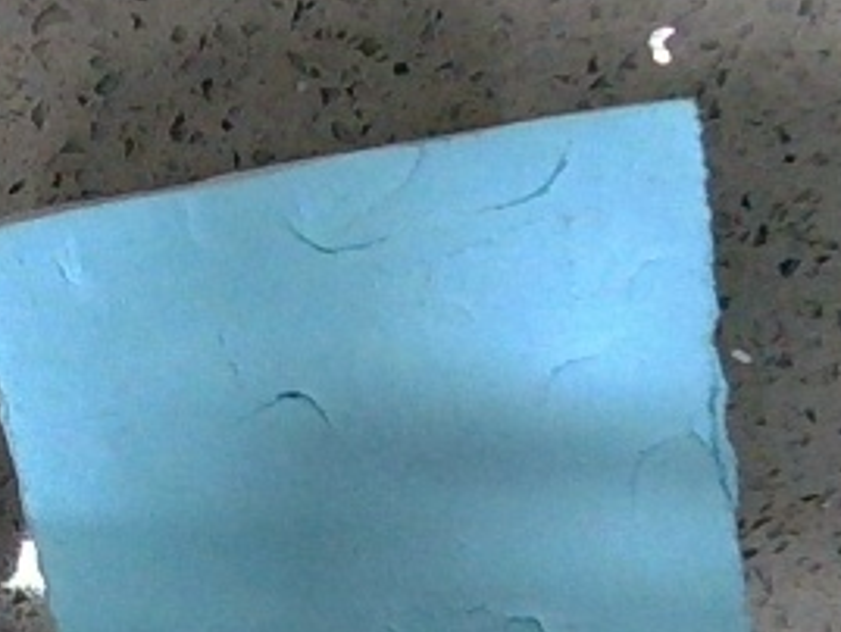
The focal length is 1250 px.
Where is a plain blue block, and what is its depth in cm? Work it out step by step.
Pixel: (367, 420)
Endpoints: (47, 577), (722, 432)
Apparent size = sqrt((722 - 47)^2 + (577 - 432)^2) = 690 px
Physical size: about 5.6 cm
Distance from the camera = focal length * physical size / apparent size = 1250 * 5.6 / 690 = 10.1 cm
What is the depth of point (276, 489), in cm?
9.9
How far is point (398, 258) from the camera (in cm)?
9.8
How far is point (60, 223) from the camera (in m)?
0.094
